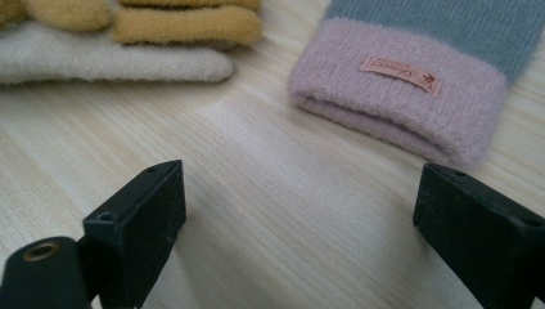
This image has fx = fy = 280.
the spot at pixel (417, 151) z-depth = 11.0 cm
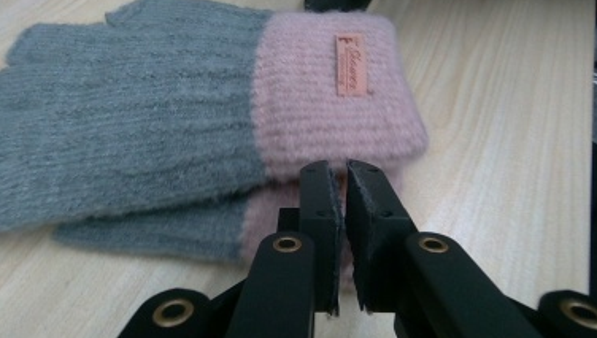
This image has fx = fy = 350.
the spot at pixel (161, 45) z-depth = 15.0 cm
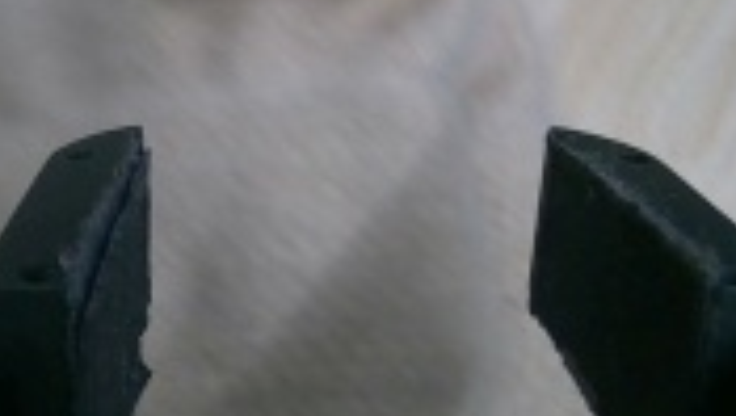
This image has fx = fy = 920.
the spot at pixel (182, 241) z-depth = 15.0 cm
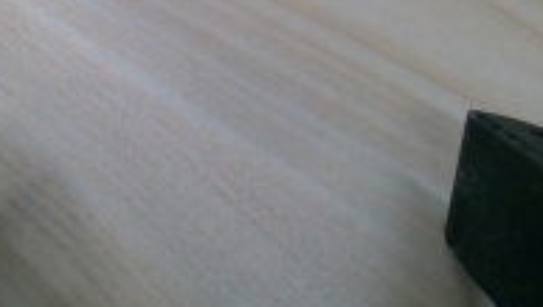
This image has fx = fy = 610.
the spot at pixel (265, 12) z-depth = 12.4 cm
